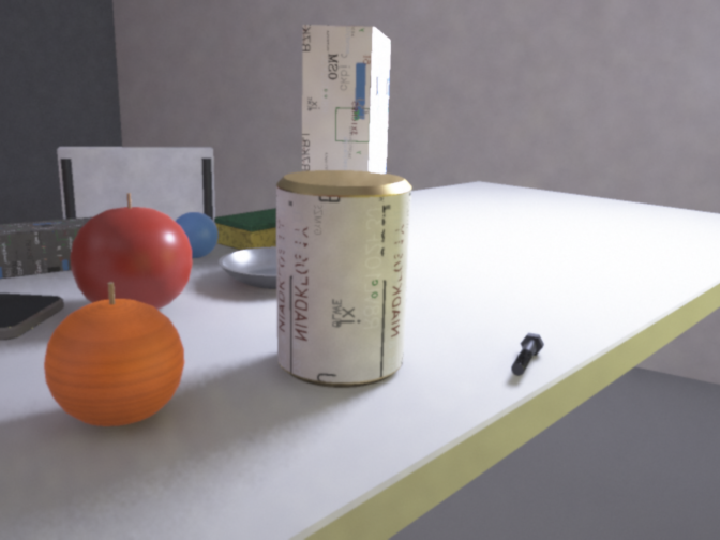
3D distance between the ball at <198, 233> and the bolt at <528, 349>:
327 millimeters
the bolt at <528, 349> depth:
398 millimeters
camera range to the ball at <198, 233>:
599 millimeters
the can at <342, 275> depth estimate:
343 millimeters
